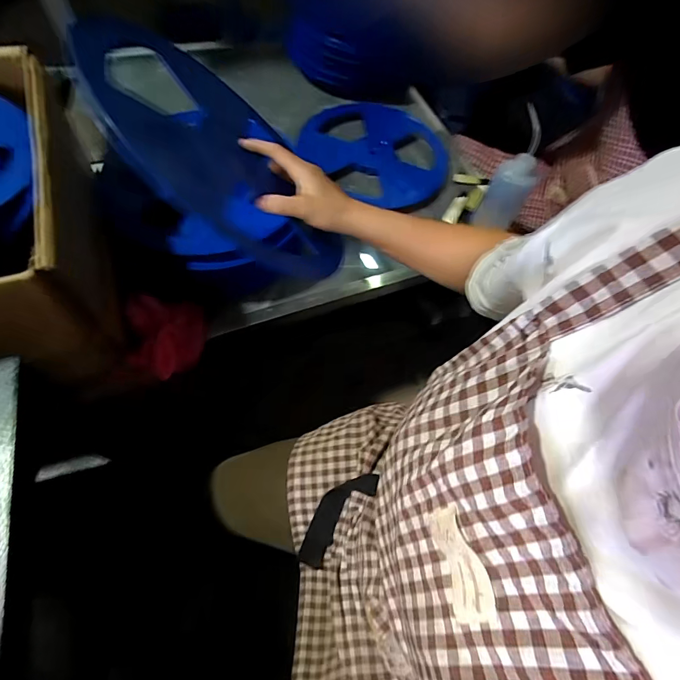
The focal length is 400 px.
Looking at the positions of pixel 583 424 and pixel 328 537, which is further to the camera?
pixel 328 537

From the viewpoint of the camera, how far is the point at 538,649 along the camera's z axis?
0.19 metres

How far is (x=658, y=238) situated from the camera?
204 millimetres

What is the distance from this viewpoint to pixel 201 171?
1.540 feet

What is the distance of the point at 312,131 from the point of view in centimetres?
87.4

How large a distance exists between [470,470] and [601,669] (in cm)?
9.5

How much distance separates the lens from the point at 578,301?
0.23 meters

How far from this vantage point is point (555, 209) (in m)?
0.94

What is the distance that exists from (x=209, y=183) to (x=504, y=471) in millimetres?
450

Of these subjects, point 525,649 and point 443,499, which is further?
point 443,499

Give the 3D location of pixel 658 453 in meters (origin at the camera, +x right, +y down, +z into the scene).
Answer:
(0.130, 0.046, 0.163)

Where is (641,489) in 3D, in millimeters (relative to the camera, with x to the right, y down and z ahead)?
(126, 63, 168)

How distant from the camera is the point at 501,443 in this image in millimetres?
216

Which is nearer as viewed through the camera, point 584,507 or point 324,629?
point 584,507

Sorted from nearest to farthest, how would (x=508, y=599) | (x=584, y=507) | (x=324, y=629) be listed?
(x=584, y=507), (x=508, y=599), (x=324, y=629)

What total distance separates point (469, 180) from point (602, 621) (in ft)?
2.84

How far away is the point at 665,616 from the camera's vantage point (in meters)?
0.15

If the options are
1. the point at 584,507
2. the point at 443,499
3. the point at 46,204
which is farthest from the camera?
the point at 46,204

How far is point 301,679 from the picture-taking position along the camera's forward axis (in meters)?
0.46

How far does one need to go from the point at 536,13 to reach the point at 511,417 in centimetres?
76.0

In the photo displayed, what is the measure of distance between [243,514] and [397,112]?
0.89 metres

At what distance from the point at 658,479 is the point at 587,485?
35mm

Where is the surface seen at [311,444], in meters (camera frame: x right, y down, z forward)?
(-0.039, 0.143, 0.550)
